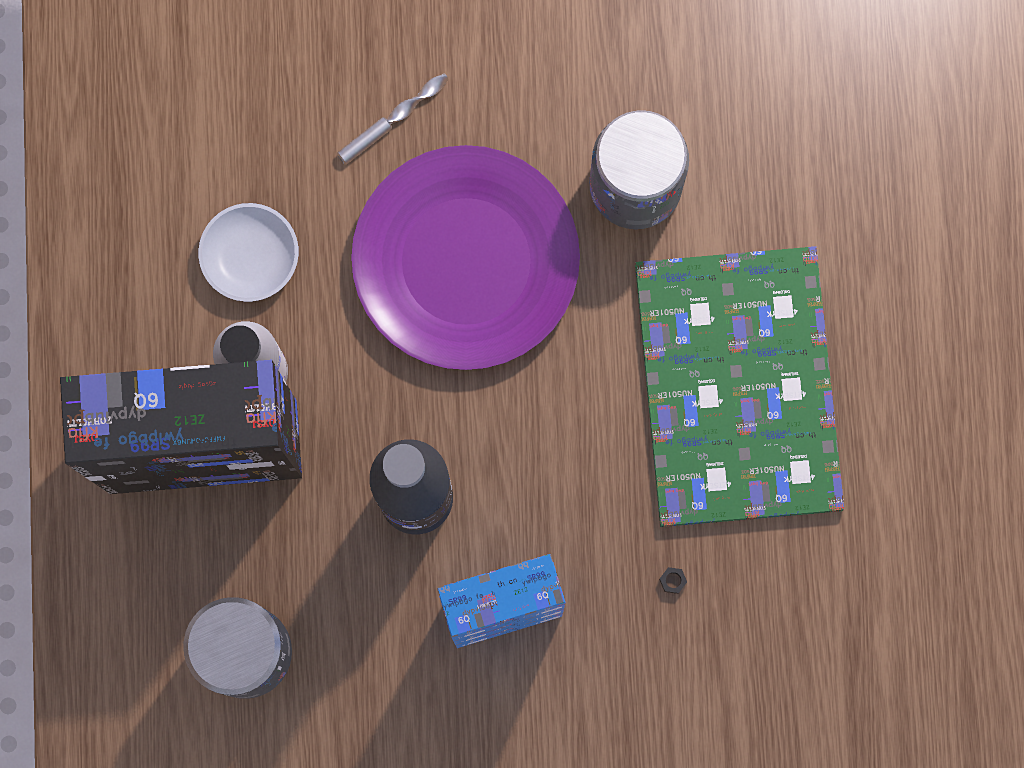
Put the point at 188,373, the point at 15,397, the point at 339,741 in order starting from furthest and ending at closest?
1. the point at 15,397
2. the point at 339,741
3. the point at 188,373

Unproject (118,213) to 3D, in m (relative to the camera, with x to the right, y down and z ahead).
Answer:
(-0.323, -0.140, 2.182)

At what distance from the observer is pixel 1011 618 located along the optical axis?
2.131 meters

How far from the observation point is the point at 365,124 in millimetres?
2192

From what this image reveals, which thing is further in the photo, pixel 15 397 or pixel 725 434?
pixel 15 397

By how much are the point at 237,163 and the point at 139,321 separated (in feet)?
0.502

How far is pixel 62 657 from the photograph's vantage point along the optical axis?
2130 mm

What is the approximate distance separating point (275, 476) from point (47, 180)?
0.315 meters

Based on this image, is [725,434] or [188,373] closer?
[188,373]

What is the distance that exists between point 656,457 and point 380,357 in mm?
239

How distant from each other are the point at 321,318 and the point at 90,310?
18.9 centimetres

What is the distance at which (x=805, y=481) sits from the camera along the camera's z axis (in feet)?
7.000

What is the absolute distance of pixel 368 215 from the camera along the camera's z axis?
2159 mm

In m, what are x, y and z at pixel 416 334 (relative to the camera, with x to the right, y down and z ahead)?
(-0.077, -0.040, 2.152)

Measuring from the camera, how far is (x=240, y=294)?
2.159 m

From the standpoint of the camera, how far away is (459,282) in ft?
7.115

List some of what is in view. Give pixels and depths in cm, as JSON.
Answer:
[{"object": "jar", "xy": [638, 169], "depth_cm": 207.2}, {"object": "box", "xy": [181, 427], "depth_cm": 193.7}]

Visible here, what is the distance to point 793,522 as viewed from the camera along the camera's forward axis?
214.3 cm
